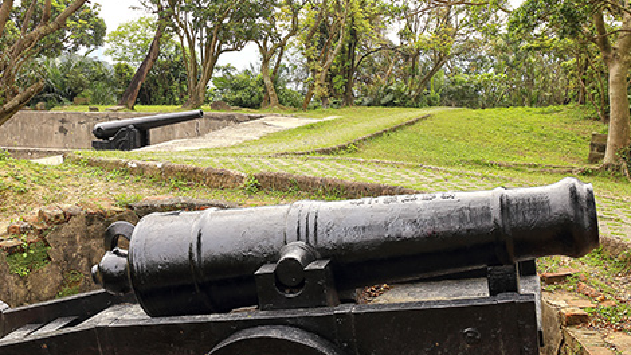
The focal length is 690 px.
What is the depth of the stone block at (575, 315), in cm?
423.4
